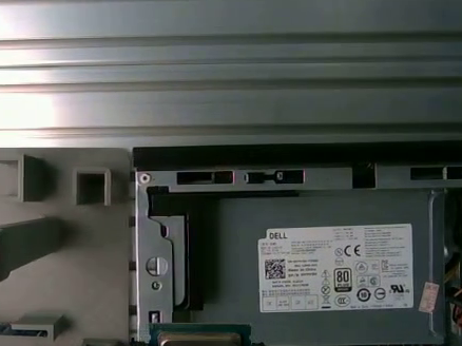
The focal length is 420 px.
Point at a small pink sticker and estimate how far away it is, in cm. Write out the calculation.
Pixel: (428, 300)
Opposite edges: (425, 313), (433, 283)
Size in pixels = √((433 − 425)² + (313 − 283)²) = 31 px
Real size ≈ 1.6 cm
Distance from the camera = focal length × real size ÷ size in pixels = 420 × 1.6 ÷ 31 = 21.7 cm
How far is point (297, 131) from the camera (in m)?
0.365
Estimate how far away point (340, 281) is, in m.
0.210
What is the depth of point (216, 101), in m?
0.367
